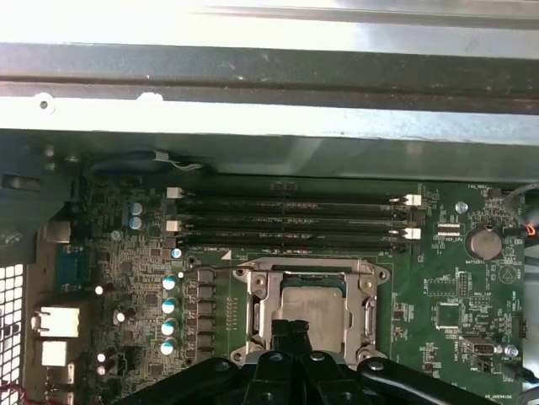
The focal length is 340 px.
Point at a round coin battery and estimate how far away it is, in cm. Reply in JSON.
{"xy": [484, 243], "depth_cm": 21.6}
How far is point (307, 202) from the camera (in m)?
0.219
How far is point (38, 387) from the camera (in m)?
0.193
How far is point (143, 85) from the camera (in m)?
0.072
